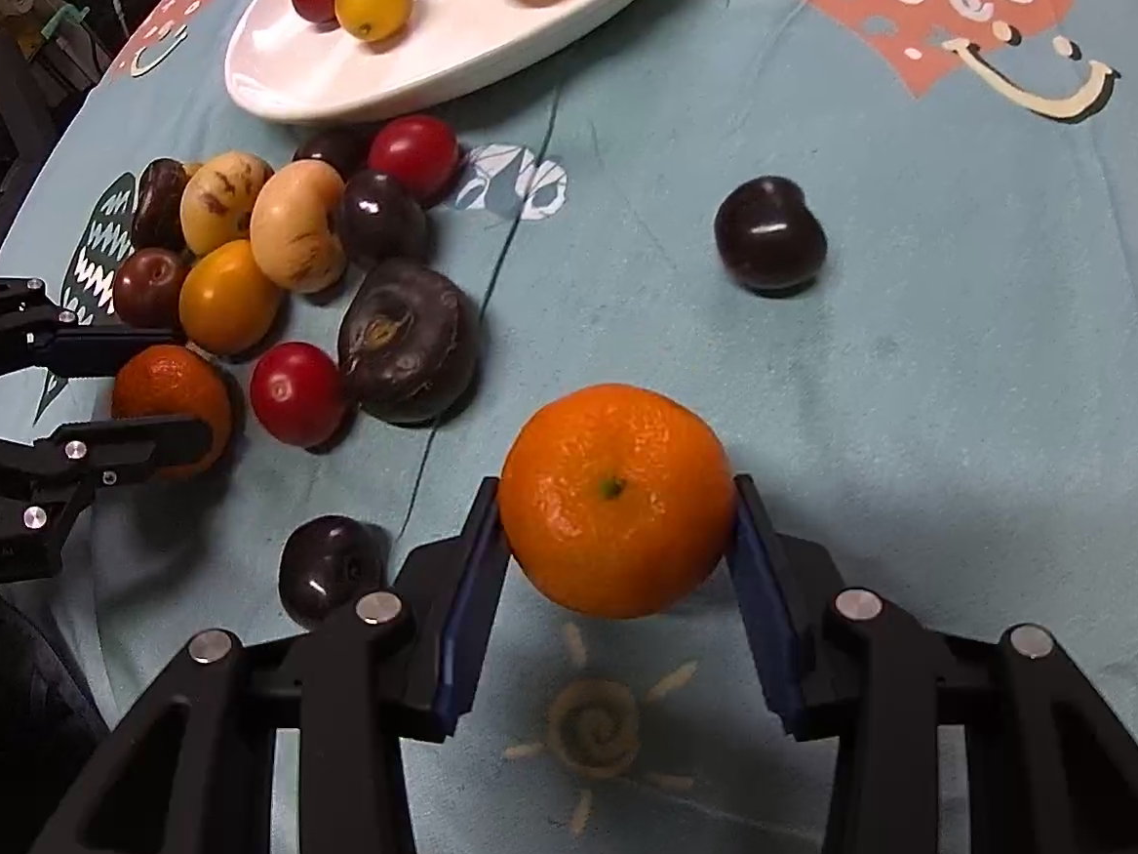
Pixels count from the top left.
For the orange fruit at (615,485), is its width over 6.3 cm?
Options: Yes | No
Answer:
No
